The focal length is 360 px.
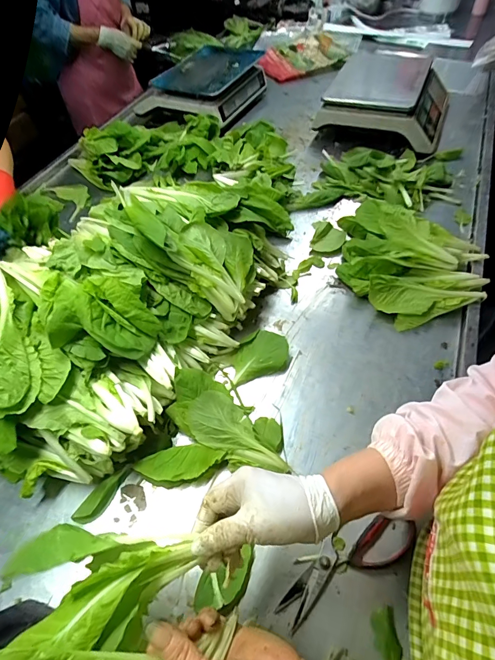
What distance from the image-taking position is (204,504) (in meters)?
0.336

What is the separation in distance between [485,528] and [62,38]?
163.6cm

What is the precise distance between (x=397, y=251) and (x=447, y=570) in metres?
0.509

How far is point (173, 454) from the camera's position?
1.619 feet

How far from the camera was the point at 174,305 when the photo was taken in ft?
1.837

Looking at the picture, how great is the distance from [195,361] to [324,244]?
1.222ft

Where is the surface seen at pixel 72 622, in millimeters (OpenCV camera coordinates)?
(-133, 222, 275)

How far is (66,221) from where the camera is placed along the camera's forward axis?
0.869 m

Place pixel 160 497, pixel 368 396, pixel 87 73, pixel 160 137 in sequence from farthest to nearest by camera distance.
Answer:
pixel 87 73 > pixel 160 137 > pixel 368 396 > pixel 160 497

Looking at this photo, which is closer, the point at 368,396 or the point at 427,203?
the point at 368,396

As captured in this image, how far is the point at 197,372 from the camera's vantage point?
1.740ft

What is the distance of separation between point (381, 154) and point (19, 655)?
0.955 m

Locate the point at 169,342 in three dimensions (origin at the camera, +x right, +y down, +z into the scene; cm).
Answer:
(-11.9, 1.9, 54.8)

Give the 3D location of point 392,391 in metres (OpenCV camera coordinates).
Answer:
(0.221, 0.094, 0.551)

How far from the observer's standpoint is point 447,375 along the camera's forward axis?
55.6 cm

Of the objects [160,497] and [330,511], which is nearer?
[330,511]

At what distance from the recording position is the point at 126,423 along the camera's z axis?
1.474ft

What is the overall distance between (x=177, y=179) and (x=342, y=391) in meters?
0.696

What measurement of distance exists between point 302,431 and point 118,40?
1417 millimetres

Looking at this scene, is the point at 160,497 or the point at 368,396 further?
the point at 368,396

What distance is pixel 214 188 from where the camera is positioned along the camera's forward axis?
2.177 ft

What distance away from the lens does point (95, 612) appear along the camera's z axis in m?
0.273

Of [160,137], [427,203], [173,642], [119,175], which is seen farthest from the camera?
[160,137]
